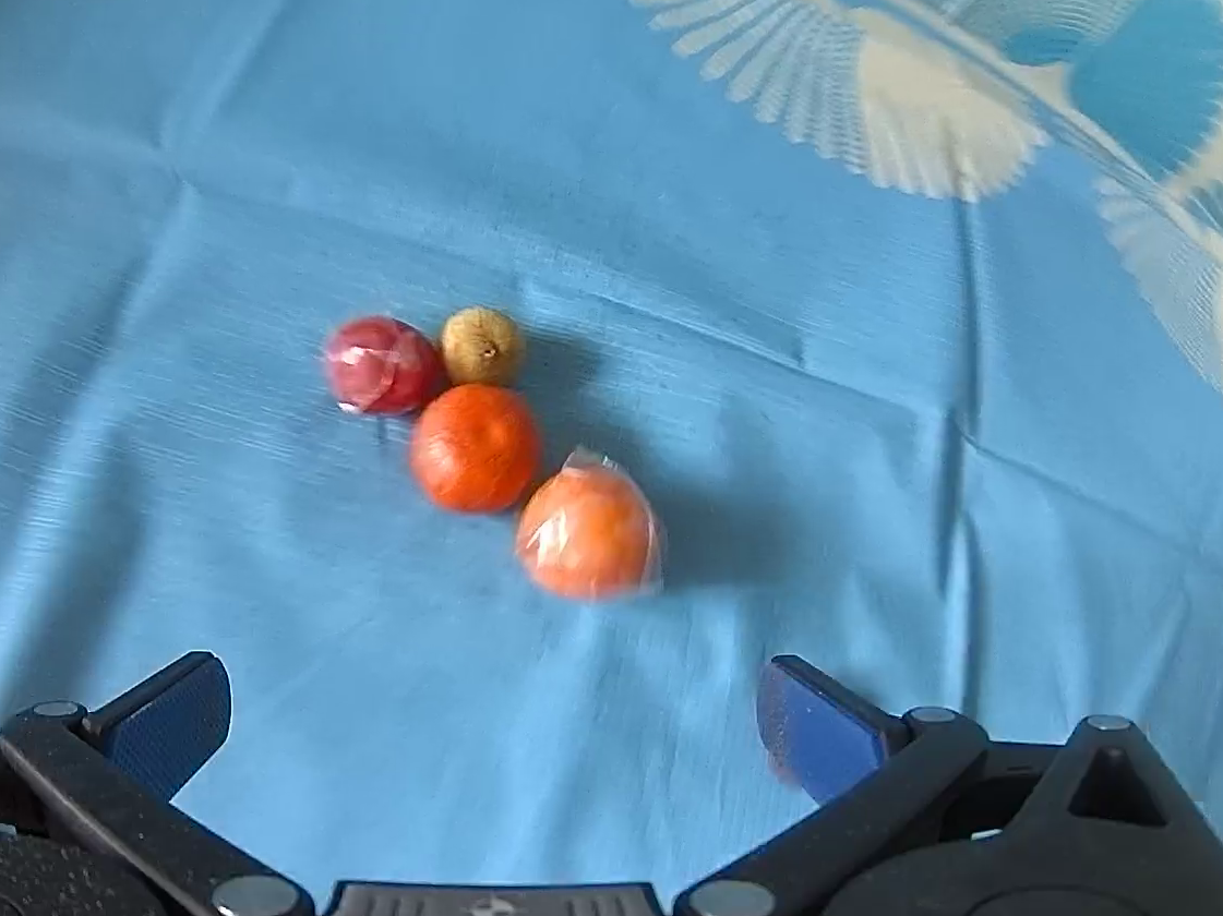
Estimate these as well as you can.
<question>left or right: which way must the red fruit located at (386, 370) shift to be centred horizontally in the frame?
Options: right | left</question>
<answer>right</answer>
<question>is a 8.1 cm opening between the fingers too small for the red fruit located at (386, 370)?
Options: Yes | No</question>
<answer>No</answer>
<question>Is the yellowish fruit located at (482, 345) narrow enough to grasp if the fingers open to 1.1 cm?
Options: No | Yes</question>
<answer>No</answer>
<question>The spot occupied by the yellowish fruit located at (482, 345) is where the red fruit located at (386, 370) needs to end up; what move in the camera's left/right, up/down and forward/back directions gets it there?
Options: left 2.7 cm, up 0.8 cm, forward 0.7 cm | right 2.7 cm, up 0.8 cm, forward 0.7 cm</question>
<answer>right 2.7 cm, up 0.8 cm, forward 0.7 cm</answer>
